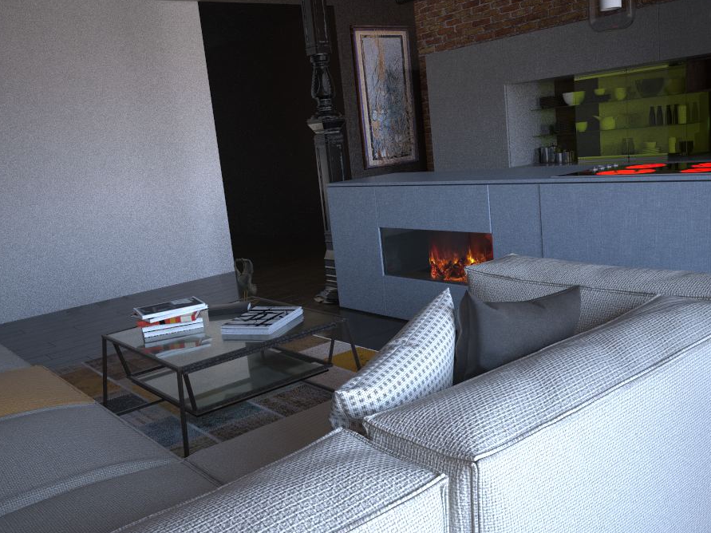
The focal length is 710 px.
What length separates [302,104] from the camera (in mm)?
7856

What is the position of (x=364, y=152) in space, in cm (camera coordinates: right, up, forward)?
(9, 120, 746)

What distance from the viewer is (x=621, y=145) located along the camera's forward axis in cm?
581

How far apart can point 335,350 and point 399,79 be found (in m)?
4.62

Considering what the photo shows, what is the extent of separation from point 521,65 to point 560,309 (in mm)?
4772

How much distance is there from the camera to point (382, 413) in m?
1.25

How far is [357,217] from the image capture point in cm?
443

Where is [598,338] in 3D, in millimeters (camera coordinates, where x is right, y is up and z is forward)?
(517, -154, 1507)

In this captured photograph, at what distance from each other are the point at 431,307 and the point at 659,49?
4349 mm

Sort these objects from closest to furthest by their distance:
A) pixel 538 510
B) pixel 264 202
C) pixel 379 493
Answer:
pixel 379 493 < pixel 538 510 < pixel 264 202

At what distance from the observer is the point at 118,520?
144 centimetres

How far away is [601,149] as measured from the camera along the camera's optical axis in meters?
5.95

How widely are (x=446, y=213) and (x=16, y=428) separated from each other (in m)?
2.44

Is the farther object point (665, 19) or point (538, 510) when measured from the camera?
point (665, 19)

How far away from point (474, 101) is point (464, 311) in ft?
17.3

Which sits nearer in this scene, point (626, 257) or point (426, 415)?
point (426, 415)

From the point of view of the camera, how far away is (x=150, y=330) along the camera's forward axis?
114 inches

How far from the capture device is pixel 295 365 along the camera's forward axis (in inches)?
119

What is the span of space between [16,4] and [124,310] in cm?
243

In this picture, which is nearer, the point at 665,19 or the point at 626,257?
the point at 626,257

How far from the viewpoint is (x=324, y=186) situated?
16.2ft

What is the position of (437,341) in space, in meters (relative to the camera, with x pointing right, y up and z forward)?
(0.17, -0.16, 1.48)

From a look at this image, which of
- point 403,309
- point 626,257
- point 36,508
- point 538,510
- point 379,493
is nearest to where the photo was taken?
point 379,493
